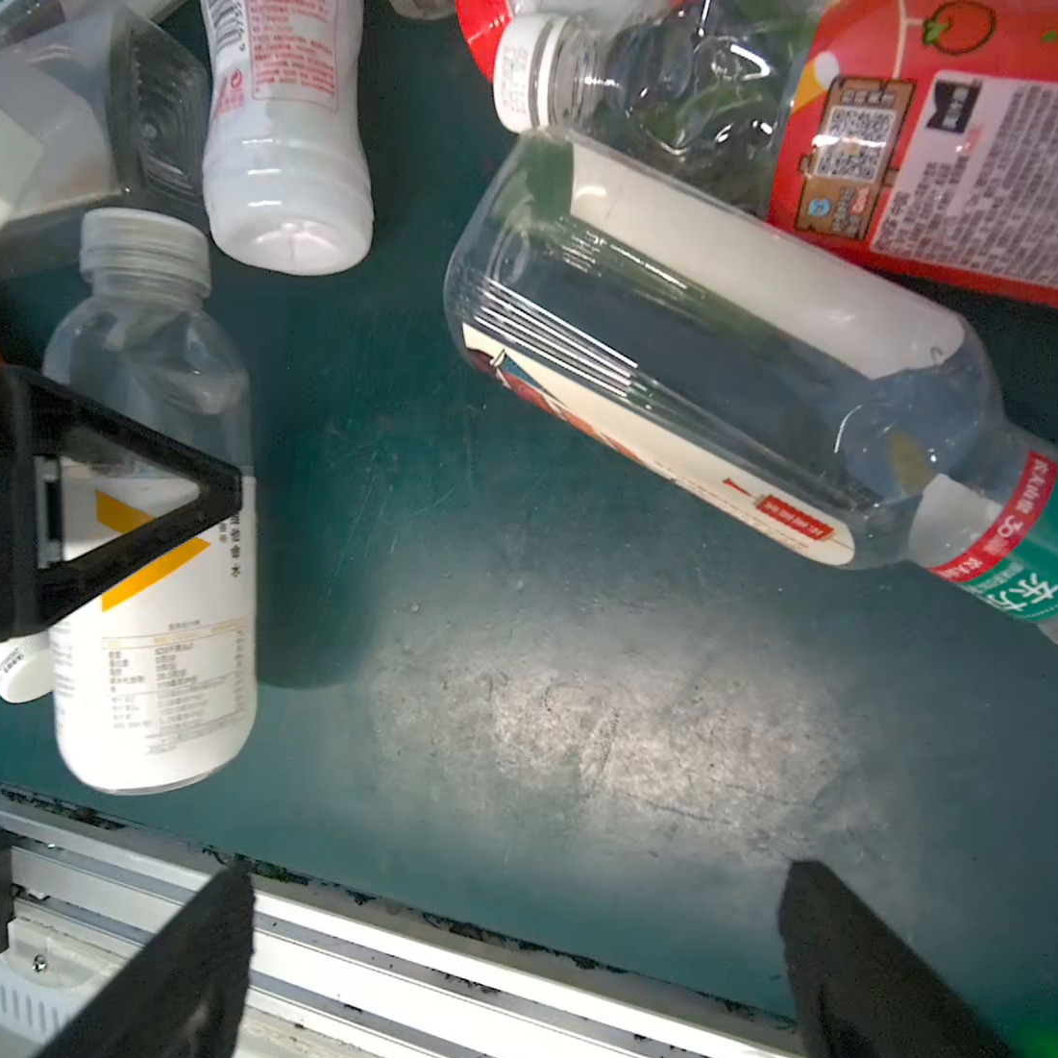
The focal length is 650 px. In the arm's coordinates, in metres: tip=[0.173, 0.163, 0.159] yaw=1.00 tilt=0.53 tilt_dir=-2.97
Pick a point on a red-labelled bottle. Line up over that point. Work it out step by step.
Red-labelled bottle: pixel (1026, 159)
Going straight down, the gripper lands at: (650, 648)
Gap right in the image ≈ 0.085 m
Gap up in the image ≈ 0.121 m
Image right, in the arm's axes = (cos(yaw), sin(yaw)) = (cos(1.00), sin(1.00)) = (0.540, 0.841)
Image up, in the arm's axes = (-sin(yaw), cos(yaw)) = (-0.841, 0.540)
Move = gap right × image right + gap up × image up = 0.085 × (0.540, 0.841) + 0.121 × (-0.841, 0.540) = (-0.056, 0.137) m
Target = tip + move = (0.173, 0.163) + (-0.056, 0.137) = (0.117, 0.300) m
Length of the move = √((-0.056)² + 0.137²) = 0.148 m
Lined up before moving (within 0.02 m)? 0.148 ≥ 0.02, so no
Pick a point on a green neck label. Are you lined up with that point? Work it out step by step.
Green neck label: pixel (1056, 543)
Going straight down, the gripper lands at: (650, 648)
Gap right in the image ≈ 0.099 m
Gap up in the image ≈ 0.044 m
Image right, in the arm's axes = (cos(yaw), sin(yaw)) = (cos(1.00), sin(1.00)) = (0.540, 0.841)
Image up, in the arm's axes = (-sin(yaw), cos(yaw)) = (-0.841, 0.540)
Move = gap right × image right + gap up × image up = 0.099 × (0.540, 0.841) + 0.044 × (-0.841, 0.540) = (0.016, 0.107) m
Target = tip + move = (0.173, 0.163) + (0.016, 0.107) = (0.189, 0.270) m
Length of the move = √(0.016² + 0.107²) = 0.108 m
Lined up (within 0.02 m)? 0.108 ≥ 0.02, so no
